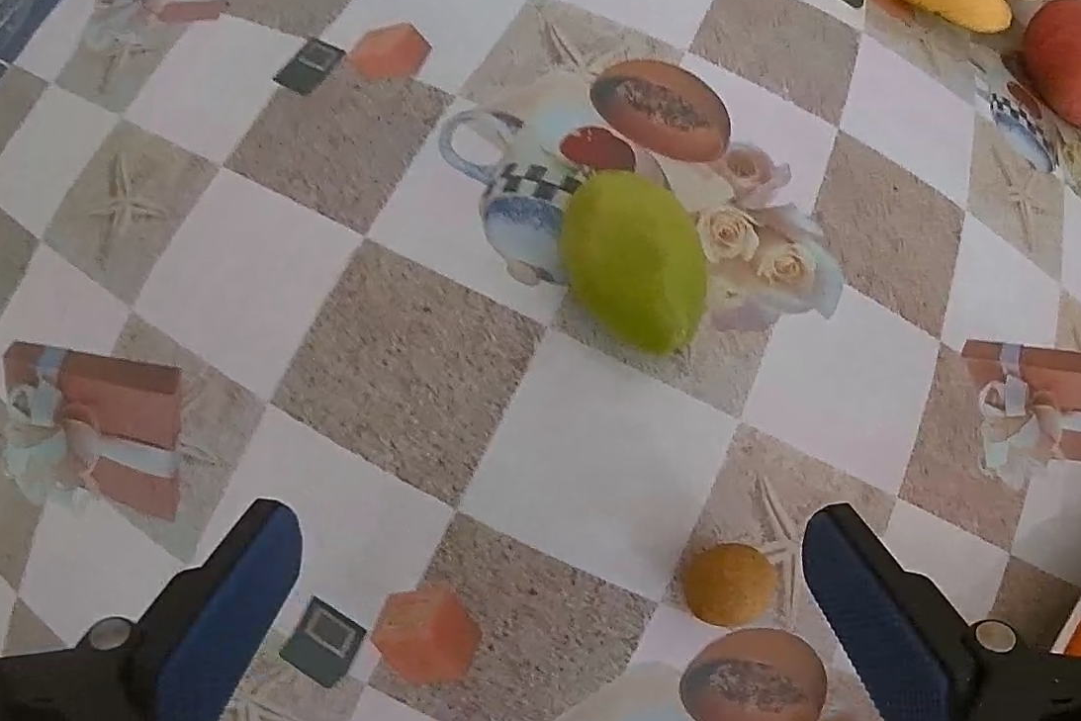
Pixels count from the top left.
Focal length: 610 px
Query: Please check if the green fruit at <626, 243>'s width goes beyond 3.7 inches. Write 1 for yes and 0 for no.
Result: 0
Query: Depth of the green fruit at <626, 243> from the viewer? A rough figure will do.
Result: It's about 16 centimetres away.
